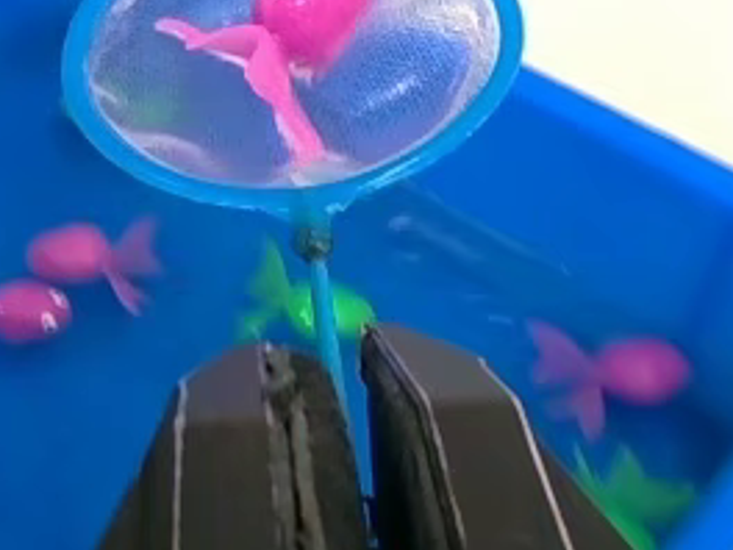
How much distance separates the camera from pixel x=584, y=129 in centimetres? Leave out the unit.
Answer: 25.9
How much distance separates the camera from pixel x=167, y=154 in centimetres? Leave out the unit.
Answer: 16.5
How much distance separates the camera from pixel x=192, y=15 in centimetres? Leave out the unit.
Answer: 18.3
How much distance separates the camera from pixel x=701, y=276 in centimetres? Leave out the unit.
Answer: 26.0
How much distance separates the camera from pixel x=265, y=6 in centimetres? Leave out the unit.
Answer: 17.9
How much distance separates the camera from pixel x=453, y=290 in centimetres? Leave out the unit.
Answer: 28.8
